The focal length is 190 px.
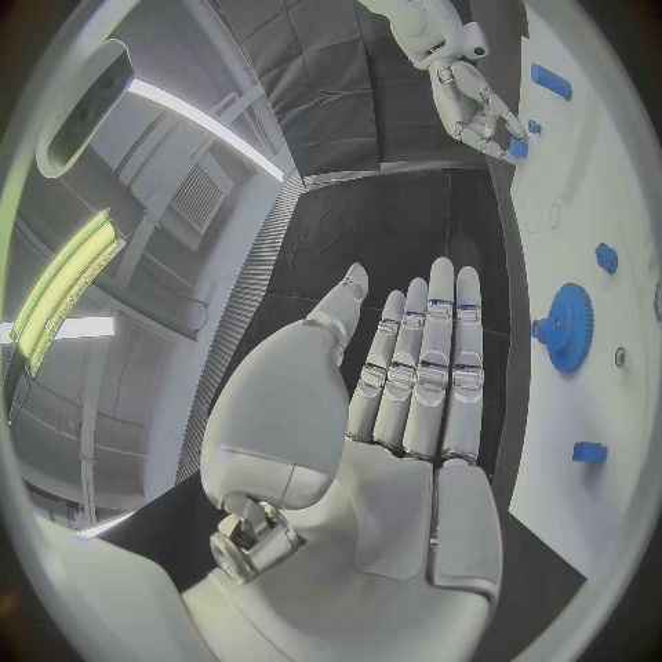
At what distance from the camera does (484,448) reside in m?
0.456

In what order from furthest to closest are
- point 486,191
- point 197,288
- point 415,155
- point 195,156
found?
point 197,288
point 195,156
point 415,155
point 486,191

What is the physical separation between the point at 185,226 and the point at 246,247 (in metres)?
0.740

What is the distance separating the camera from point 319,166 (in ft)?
3.638

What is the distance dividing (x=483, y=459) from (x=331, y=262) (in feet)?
3.178

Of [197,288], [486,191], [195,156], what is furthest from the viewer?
[197,288]

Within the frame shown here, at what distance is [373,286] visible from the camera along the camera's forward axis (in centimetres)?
82.7

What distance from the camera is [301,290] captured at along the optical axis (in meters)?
1.024

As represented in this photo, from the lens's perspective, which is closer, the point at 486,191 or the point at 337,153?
the point at 486,191

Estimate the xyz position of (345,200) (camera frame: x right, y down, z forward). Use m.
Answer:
(0.077, -0.663, 1.071)

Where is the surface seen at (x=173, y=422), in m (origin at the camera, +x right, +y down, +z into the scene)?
(-1.382, 0.625, 1.202)

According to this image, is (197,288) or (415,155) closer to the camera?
(415,155)

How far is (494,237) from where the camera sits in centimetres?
61.7

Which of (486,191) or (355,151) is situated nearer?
(486,191)

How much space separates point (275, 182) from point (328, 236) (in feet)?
3.742

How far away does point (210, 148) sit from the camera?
4.483 ft

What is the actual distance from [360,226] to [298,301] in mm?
472

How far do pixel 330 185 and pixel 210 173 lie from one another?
55.19 inches

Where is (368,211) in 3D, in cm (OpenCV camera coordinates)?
(20.0, -54.2, 96.2)

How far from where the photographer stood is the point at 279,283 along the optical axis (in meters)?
1.133

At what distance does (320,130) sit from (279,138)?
5.295ft

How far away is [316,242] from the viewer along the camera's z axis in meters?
1.074

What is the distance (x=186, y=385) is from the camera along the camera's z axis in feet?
4.202
